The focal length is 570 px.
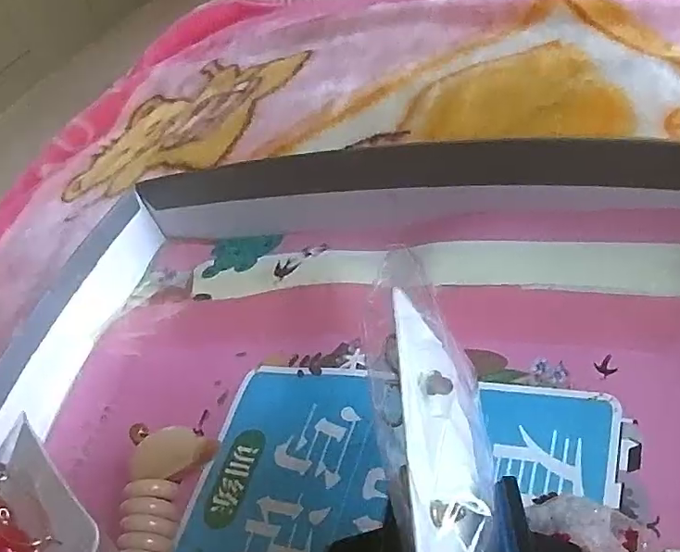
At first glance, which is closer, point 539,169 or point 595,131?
point 539,169

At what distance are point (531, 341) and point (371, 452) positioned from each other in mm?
59

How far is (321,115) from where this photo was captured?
339 millimetres

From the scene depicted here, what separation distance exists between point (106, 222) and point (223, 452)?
135 millimetres

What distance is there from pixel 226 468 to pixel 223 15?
1.964 ft

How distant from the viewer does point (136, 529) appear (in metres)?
0.146

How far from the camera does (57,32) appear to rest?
216.5 centimetres

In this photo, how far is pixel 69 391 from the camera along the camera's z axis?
229 millimetres

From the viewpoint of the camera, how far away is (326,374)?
7.10 inches

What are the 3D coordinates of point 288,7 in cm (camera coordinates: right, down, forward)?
(-6.6, -29.1, 57.0)

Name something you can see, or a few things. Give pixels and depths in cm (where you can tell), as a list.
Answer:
- small clear earring packet [444,476]
- beige spiral hair tie [150,514]
- blue printed card [308,486]: 15.2 cm

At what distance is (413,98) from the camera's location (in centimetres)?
31.9

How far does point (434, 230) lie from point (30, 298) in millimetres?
247

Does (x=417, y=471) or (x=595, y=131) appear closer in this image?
(x=417, y=471)

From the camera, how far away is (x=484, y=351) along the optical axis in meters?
0.167

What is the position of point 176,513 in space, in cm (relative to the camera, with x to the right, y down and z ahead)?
(-5.4, 7.1, 16.2)

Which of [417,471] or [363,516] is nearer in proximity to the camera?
[417,471]

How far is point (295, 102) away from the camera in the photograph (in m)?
0.367
